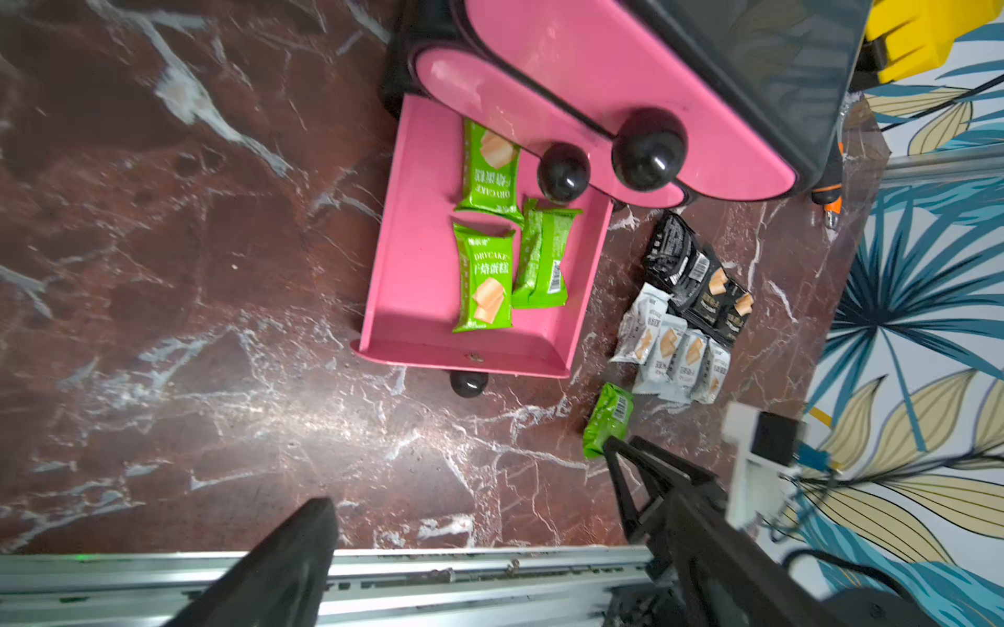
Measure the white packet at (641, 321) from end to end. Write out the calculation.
True size ≈ 7.7 cm
Edge pixels: (627, 362), (654, 287)
Size in pixels = √((654 - 627)² + (362 - 287)²) = 80 px
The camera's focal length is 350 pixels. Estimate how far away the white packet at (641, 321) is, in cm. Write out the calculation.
Depth = focal length × true size / size in pixels = 350 × 7.7 / 80 = 33.7 cm
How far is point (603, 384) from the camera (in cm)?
38.2
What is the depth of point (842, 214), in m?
0.586
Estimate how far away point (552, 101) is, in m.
0.160
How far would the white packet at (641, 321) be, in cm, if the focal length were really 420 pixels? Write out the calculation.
Depth = focal length × true size / size in pixels = 420 × 7.7 / 80 = 40.4 cm
